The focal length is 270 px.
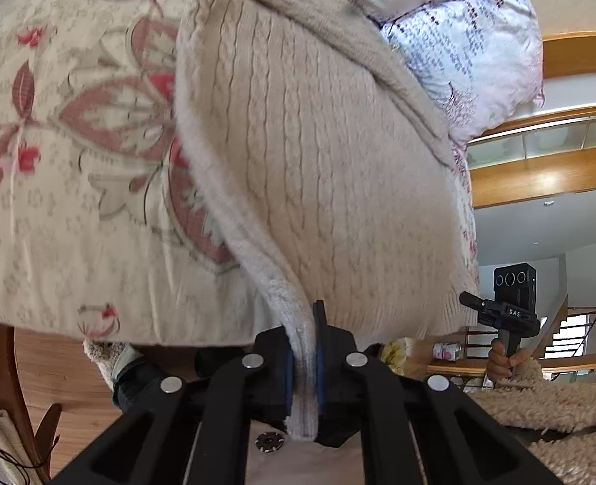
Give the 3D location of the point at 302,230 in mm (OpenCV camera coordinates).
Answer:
(3, -7, 151)

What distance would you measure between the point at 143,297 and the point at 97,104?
87mm

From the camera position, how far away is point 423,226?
279 millimetres

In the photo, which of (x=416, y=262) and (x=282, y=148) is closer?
(x=282, y=148)

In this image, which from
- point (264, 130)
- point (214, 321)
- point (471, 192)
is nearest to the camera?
point (214, 321)

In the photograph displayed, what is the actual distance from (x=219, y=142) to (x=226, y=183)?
2.9 centimetres

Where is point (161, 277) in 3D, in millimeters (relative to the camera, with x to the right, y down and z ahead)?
(-56, 14, 97)

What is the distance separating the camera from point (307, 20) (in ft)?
0.550

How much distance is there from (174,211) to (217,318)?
0.167 ft

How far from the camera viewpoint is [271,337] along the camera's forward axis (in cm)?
9.1

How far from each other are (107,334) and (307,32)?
0.254m

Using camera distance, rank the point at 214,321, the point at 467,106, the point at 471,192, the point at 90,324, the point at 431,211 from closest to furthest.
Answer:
the point at 90,324
the point at 214,321
the point at 431,211
the point at 467,106
the point at 471,192

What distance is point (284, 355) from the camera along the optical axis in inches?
3.23

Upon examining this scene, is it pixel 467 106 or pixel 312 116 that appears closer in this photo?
pixel 312 116

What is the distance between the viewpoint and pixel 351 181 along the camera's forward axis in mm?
189

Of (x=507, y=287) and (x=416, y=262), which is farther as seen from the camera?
(x=507, y=287)

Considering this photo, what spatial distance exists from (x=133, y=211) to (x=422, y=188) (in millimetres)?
309

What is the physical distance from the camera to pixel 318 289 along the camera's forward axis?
0.149 m

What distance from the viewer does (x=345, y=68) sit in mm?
209

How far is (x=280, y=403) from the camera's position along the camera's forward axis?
0.205ft

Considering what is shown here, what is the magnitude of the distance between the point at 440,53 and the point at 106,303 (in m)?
0.547

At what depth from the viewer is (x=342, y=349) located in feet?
0.278

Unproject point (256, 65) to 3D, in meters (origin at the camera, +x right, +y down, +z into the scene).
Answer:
(-0.027, -0.114, 0.141)
